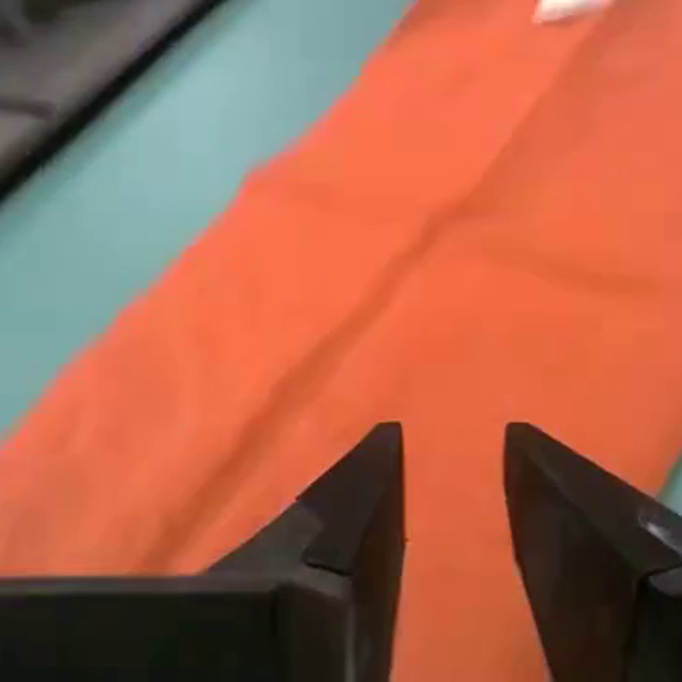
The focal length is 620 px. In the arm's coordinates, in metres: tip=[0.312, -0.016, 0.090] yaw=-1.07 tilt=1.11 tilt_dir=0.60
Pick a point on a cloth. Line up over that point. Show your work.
Cloth: at (485, 264)
Going straight down, the gripper lands at: (491, 622)
Offset right in the picture: about 0.013 m
Offset up in the picture: about 0.143 m
Picture right, in the arm's axes = (cos(yaw), sin(yaw)) = (cos(-1.07), sin(-1.07)) = (0.480, -0.877)
Picture up, in the arm's axes = (-sin(yaw), cos(yaw)) = (0.877, 0.480)
Move = offset right * picture right + offset up * picture up = 0.013 * (0.480, -0.877) + 0.143 * (0.877, 0.480) = (0.132, 0.057) m
Goal = tip + move = (0.312, -0.016) + (0.132, 0.057) = (0.444, 0.041) m
Distance to move = sqrt(0.132^2 + 0.057^2) = 0.144 m
Lined up before moving (within 0.02 m)? 0.144 >= 0.02, so no
